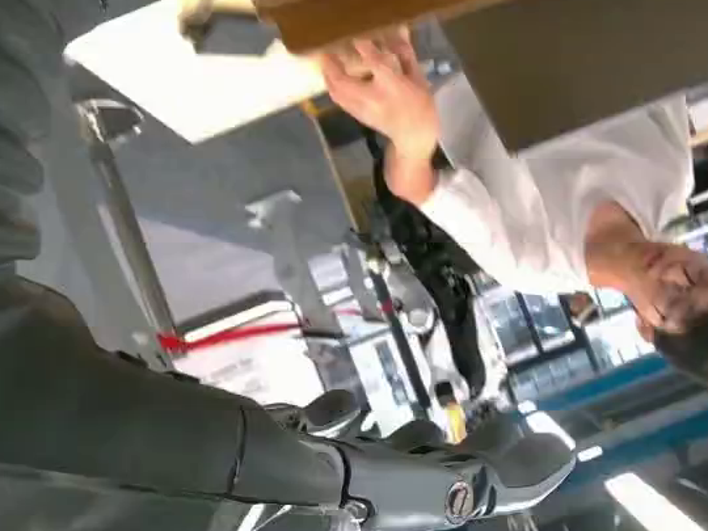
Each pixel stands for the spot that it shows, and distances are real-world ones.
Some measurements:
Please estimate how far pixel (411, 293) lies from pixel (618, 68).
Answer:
161.3 cm
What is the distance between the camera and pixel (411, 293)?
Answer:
199.5 cm
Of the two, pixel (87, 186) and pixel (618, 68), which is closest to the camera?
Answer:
pixel (618, 68)
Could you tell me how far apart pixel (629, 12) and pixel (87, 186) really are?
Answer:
144.9 cm
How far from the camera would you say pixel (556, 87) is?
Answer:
40.4 cm
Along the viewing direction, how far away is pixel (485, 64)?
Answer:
42.6 cm
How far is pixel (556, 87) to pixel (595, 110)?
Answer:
3.5 cm
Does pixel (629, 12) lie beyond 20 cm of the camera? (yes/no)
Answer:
yes
